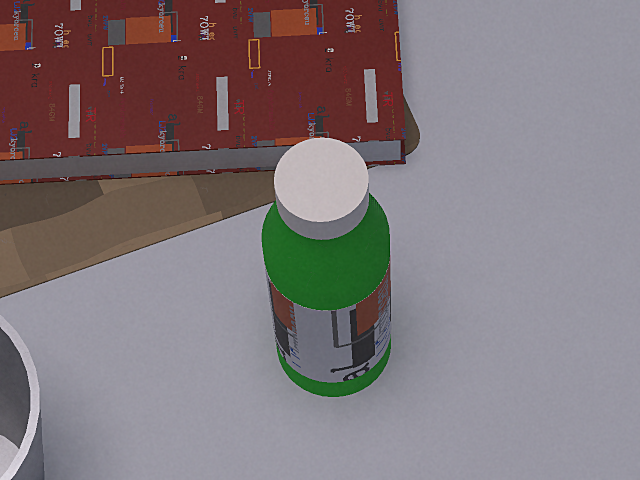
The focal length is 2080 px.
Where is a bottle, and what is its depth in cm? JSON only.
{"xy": [328, 269], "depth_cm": 67.7}
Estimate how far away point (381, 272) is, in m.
0.69
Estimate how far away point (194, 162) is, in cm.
80.5
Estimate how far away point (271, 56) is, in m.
0.81
